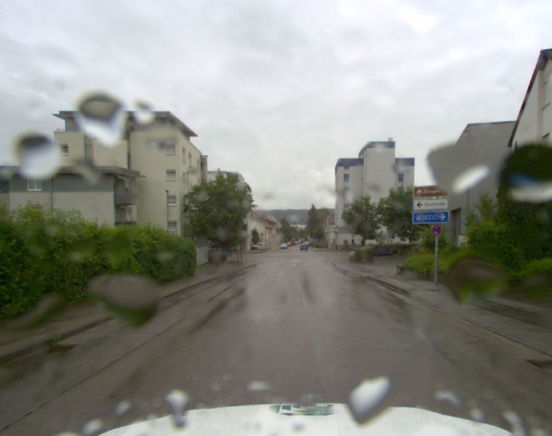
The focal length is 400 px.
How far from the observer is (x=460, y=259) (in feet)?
58.2

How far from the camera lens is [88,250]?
12.2 m

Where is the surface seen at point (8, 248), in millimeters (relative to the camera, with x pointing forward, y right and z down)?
(8589, -5572, 675)

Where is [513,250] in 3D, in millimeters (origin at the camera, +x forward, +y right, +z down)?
(13544, 8340, 1133)

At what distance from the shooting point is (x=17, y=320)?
872 cm

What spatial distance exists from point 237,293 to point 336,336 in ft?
24.6

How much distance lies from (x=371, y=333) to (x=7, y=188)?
4044cm

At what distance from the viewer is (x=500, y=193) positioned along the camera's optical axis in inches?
626

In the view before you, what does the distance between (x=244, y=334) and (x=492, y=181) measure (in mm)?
28164

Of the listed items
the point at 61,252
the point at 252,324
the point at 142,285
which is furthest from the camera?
the point at 142,285

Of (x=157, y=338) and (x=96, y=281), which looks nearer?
(x=157, y=338)

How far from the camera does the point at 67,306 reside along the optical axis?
10845 millimetres

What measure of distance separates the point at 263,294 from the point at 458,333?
799 cm

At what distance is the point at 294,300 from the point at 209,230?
30344 mm

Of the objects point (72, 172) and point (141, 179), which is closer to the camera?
point (72, 172)

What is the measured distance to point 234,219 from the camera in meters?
42.2

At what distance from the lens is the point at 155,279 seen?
1731cm

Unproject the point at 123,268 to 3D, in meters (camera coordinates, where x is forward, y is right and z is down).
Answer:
(13.90, -5.21, 1.74)

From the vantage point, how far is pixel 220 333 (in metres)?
7.48

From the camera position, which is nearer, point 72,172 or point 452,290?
point 452,290

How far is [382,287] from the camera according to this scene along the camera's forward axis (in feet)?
54.1

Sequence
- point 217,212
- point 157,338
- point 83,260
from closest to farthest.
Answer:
point 157,338, point 83,260, point 217,212

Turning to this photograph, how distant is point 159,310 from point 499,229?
1172cm
